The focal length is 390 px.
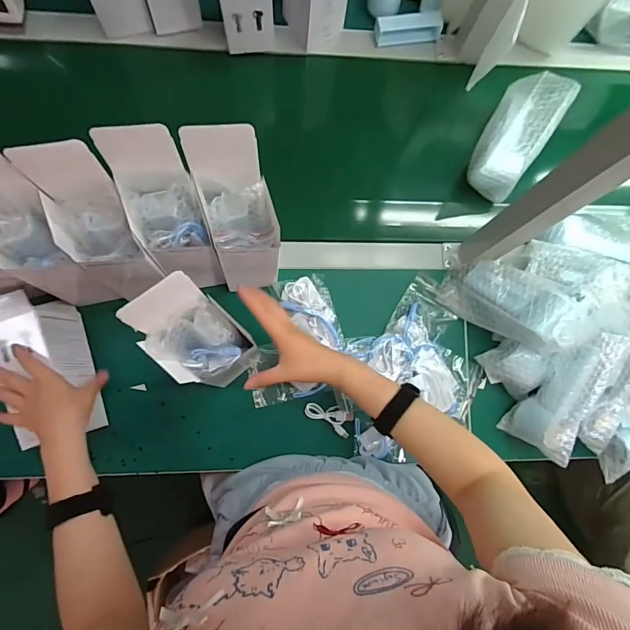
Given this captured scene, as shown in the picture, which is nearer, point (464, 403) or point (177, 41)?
point (464, 403)

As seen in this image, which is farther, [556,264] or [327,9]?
[327,9]

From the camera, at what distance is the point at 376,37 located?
0.67 metres

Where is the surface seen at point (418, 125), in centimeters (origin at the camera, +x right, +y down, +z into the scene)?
(21.2, -38.1, 85.9)

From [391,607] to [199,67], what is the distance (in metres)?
0.82

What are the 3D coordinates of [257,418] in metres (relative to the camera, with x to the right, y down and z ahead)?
(-0.085, 0.155, 0.563)

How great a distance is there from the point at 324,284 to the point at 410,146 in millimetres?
475

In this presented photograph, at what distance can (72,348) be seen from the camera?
1.726ft

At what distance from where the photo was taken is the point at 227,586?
9.68 inches

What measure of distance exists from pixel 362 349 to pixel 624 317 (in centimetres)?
35.1

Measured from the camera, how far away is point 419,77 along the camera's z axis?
769mm

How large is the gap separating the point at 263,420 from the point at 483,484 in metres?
0.32

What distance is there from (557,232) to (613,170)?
9.75 inches

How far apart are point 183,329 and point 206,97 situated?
55.8 cm

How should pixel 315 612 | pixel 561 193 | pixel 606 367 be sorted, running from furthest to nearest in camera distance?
1. pixel 606 367
2. pixel 561 193
3. pixel 315 612

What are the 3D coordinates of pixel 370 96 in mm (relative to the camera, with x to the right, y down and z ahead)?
(116, -448, 880)

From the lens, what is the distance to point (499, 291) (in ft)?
1.83

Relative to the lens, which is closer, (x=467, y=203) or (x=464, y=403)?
(x=464, y=403)

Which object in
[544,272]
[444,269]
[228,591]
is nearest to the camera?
[228,591]

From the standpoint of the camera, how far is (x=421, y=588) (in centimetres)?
21.5

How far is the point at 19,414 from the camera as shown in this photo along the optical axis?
18.11 inches

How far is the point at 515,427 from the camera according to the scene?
0.56 metres

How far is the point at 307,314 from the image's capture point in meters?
0.57
